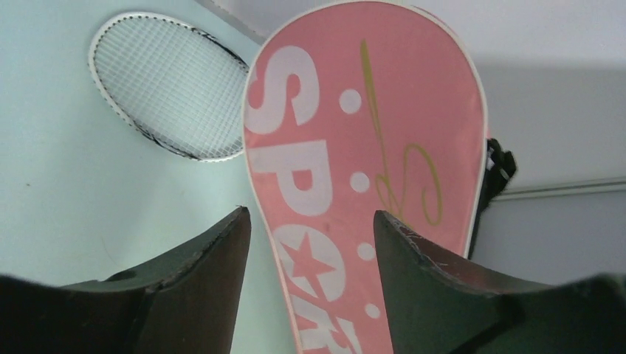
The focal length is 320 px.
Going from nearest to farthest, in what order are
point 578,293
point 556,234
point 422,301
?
point 578,293 → point 422,301 → point 556,234

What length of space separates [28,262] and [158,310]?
15.33 inches

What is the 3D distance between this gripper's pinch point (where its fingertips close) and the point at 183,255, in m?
0.069

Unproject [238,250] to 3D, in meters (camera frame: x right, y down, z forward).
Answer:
(-0.030, 0.029, 0.126)

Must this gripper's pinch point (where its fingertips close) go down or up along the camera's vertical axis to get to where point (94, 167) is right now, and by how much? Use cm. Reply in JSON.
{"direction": "up", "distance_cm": 3.1}

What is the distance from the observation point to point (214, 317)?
0.317 ft

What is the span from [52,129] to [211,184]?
19.4 cm

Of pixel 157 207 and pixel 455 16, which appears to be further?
pixel 455 16

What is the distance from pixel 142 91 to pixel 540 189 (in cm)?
99.5

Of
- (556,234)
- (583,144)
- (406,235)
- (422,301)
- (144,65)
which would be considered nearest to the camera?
(422,301)

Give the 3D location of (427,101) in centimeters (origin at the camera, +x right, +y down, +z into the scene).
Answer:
(8.4, -5.8, 23.9)

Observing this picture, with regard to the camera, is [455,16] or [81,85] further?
[455,16]

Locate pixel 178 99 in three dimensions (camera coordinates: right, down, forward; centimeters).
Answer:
(-19.7, -11.3, 45.3)

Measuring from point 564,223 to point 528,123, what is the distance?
37.3 cm

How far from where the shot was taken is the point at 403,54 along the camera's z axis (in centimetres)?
23.6

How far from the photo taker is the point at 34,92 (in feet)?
1.170

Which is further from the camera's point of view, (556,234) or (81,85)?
(556,234)

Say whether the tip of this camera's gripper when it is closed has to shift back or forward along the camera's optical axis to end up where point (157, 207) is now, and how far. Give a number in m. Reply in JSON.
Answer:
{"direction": "forward", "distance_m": 0.269}

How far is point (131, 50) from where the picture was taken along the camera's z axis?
1.389ft

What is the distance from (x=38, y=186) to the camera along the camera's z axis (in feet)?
1.138

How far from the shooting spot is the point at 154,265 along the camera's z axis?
0.083 m

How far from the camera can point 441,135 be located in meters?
0.241

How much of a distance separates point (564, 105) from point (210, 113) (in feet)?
2.030

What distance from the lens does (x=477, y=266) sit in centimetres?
8.3

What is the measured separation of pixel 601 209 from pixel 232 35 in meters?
0.939

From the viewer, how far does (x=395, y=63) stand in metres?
0.239

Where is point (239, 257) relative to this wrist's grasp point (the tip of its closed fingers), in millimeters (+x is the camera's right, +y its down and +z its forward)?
(-28, 14, -22)
